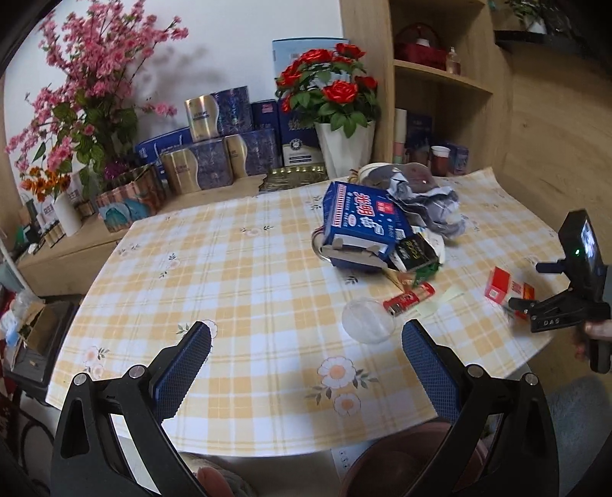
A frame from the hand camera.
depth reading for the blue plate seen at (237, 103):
blue plate not found
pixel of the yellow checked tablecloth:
(237, 276)
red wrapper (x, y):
(408, 298)
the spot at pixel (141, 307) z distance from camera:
30.0cm
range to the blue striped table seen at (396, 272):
not in this picture
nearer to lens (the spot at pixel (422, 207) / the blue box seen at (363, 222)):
the blue box seen at (363, 222)
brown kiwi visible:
no
